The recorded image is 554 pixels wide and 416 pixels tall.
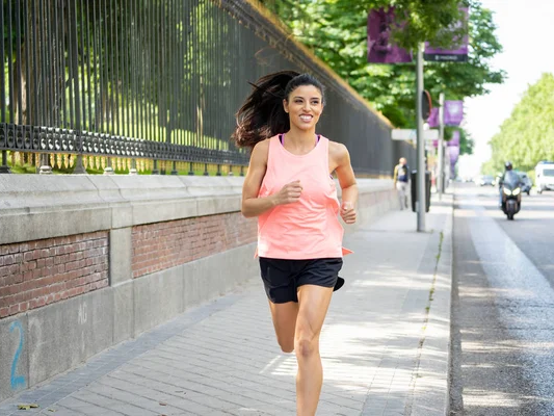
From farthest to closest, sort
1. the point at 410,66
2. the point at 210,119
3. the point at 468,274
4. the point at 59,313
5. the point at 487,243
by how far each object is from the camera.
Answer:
the point at 410,66 → the point at 487,243 → the point at 468,274 → the point at 210,119 → the point at 59,313

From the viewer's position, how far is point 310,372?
486cm

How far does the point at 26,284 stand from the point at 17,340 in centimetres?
37

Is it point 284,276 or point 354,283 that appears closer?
point 284,276

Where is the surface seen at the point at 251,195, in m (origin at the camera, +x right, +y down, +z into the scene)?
(-0.12, -0.06, 5.06)

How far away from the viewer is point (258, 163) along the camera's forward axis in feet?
16.6

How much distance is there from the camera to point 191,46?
10.9 metres

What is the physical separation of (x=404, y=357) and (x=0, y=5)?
3.49m

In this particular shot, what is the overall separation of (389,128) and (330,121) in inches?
682

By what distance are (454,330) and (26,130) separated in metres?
4.48

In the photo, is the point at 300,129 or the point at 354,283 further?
the point at 354,283

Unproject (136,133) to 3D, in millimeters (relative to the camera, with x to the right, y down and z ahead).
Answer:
(-1203, -637, 9314)

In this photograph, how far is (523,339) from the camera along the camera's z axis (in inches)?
354

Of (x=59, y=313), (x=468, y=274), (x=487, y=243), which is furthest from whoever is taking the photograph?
(x=487, y=243)

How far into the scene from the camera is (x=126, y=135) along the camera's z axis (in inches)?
356

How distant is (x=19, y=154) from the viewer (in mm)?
6746

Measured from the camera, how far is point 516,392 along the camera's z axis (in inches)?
268

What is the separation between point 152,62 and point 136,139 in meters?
0.78

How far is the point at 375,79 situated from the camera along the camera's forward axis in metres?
38.2

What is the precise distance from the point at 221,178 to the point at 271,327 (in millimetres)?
3312

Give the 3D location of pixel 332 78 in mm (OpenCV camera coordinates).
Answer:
(1011, -2374, 19943)

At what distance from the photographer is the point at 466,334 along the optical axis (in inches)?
368

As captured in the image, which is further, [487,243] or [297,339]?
[487,243]
